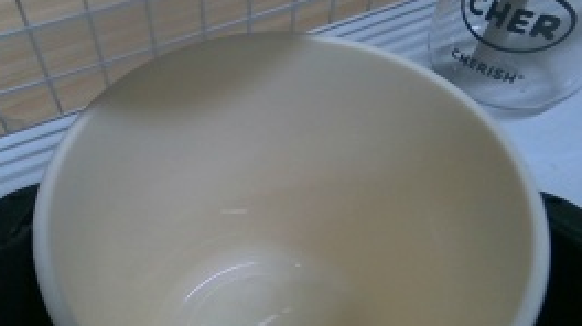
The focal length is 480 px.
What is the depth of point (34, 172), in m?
0.203
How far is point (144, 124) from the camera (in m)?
0.094
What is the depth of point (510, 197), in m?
0.079
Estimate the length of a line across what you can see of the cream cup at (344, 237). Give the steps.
Real size ≈ 7.6 cm
Endpoints: (34, 237), (547, 237)
Size in pixels = 547 - 34 = 513 px
